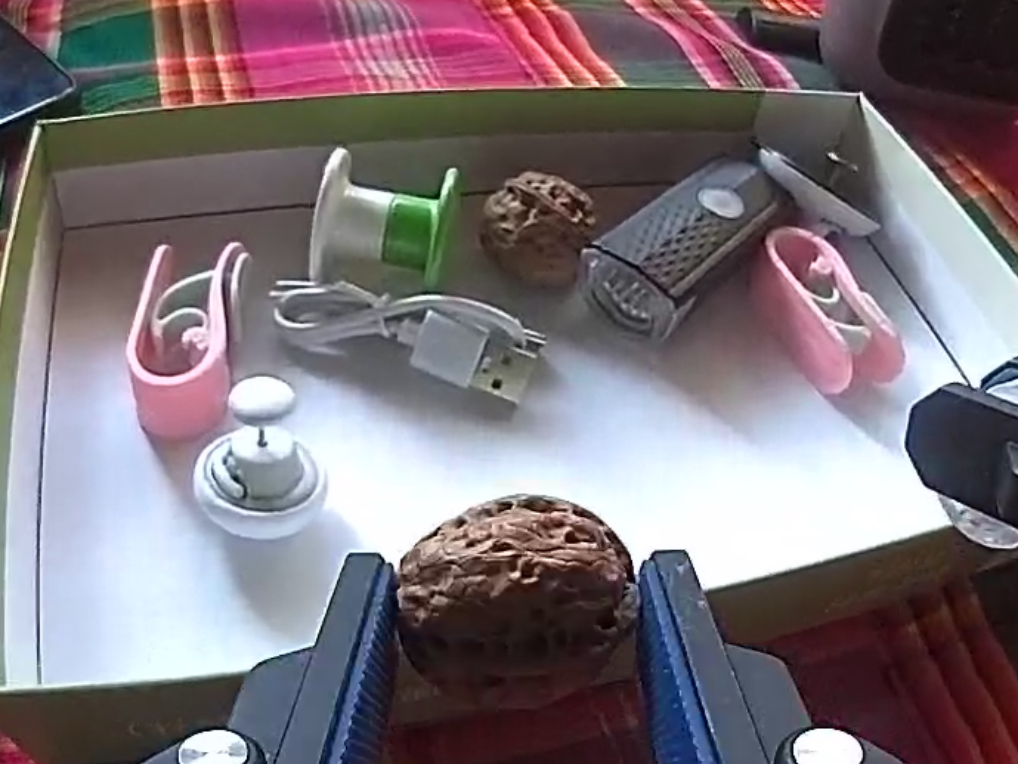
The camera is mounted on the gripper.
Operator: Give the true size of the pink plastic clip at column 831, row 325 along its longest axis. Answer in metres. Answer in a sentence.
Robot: At its longest, the pink plastic clip at column 831, row 325 measures roughly 0.048 m.
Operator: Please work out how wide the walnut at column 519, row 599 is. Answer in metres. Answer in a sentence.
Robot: From the image, the width of the walnut at column 519, row 599 is estimated at 0.030 m.
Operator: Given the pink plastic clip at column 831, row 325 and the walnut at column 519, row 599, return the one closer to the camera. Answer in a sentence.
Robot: Comparing how far the pink plastic clip at column 831, row 325 and the walnut at column 519, row 599 are from the camera, the nearer is the walnut.
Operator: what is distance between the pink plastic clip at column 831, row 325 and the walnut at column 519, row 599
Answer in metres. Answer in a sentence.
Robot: Measured point to point, the pink plastic clip at column 831, row 325 and the walnut at column 519, row 599 are 0.139 m apart.
